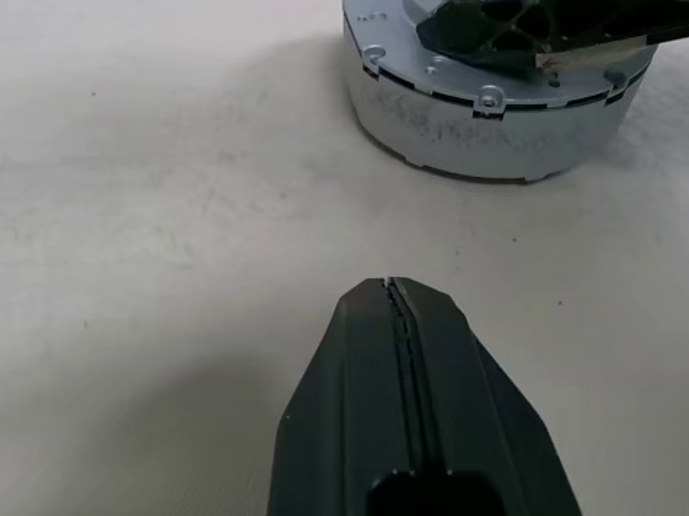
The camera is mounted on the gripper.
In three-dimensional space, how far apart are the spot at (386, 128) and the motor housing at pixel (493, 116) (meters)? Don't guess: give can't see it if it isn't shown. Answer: Around 0.03 meters, point to point.
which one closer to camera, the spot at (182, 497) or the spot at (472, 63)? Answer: It's the spot at (182, 497).
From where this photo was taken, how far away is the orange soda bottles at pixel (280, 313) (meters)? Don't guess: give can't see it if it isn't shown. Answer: can't see it
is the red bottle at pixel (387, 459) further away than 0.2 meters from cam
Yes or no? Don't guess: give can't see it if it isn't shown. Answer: can't see it
